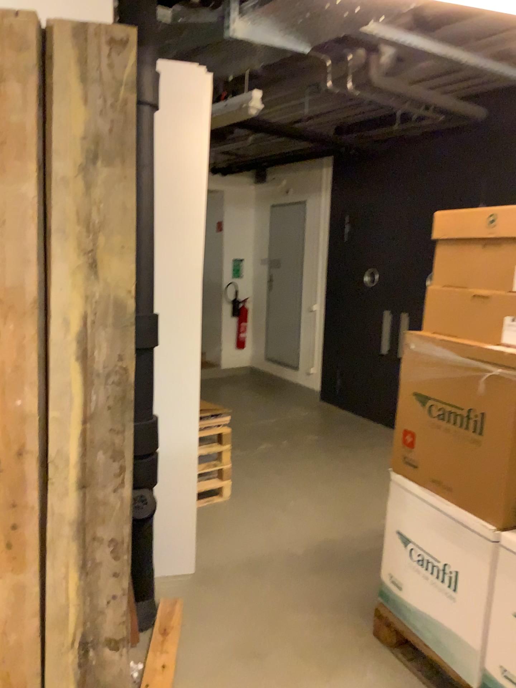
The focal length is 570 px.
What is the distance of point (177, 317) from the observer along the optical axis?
2.64 meters

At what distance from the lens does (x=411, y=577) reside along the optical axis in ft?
7.87

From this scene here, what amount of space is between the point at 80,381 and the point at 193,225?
3.46 feet

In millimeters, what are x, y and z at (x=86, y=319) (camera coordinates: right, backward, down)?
(-580, -1940, -56)

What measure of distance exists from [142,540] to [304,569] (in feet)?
3.32

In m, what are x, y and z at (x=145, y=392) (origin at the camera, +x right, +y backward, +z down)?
(-0.50, -2.57, 0.25)

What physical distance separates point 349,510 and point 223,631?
1.54 metres

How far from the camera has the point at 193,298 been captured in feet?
8.89

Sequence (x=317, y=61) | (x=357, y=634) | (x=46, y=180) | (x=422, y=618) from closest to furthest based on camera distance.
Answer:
(x=46, y=180) < (x=422, y=618) < (x=357, y=634) < (x=317, y=61)

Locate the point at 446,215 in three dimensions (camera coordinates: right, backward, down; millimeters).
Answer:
(790, -2385, -507)

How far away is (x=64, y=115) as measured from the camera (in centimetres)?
193

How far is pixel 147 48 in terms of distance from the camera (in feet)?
7.73

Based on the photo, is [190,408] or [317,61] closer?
[190,408]

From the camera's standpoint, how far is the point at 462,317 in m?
2.29

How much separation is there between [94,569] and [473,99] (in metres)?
4.20

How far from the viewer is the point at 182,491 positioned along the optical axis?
2.88 m

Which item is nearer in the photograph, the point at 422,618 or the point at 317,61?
the point at 422,618

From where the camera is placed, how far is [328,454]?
15.8 feet

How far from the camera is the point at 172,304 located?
260 centimetres

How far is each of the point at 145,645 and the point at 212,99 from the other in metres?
3.39

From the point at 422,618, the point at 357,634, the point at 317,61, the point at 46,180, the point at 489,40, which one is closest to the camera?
the point at 46,180

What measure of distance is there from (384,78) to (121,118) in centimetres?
296

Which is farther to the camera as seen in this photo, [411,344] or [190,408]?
[190,408]
